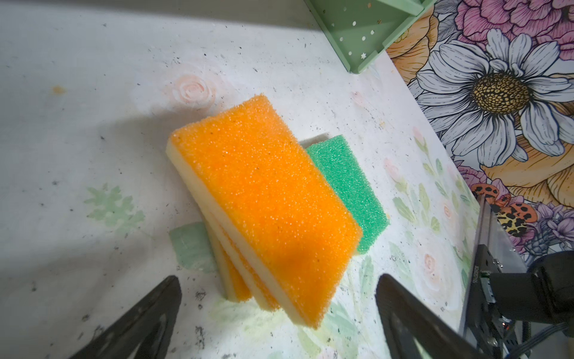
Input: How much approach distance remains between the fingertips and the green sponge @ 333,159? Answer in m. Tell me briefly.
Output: Approximately 0.151 metres.
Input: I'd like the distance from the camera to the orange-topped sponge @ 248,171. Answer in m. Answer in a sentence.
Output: The camera is 0.112 metres from the orange-topped sponge @ 248,171.
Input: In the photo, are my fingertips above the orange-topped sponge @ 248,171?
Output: No.
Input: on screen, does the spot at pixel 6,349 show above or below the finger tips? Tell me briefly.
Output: The spot at pixel 6,349 appears below the finger tips in the image.
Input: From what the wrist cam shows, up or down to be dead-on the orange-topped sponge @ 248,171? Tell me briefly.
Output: Up.
